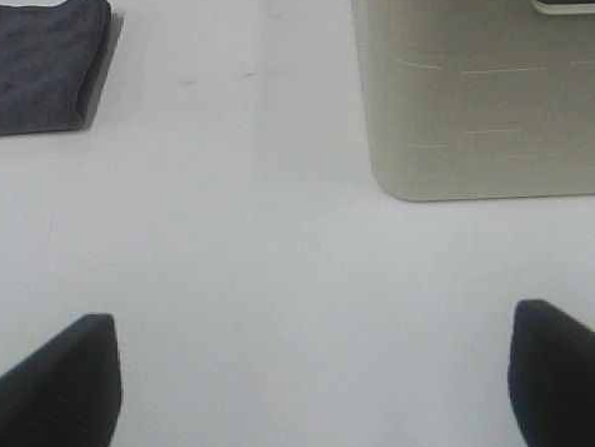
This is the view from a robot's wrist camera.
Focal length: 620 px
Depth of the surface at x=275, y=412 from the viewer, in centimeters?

Approximately 36.5 centimeters.

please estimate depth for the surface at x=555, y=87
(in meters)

It's about 0.346 meters away.

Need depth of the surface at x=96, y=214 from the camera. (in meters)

Somewhere near 0.457 meters.

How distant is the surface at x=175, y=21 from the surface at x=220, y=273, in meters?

~0.289 meters

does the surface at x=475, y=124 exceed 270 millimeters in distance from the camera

Yes.

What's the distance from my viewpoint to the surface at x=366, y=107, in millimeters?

Roughly 473 millimeters from the viewpoint.

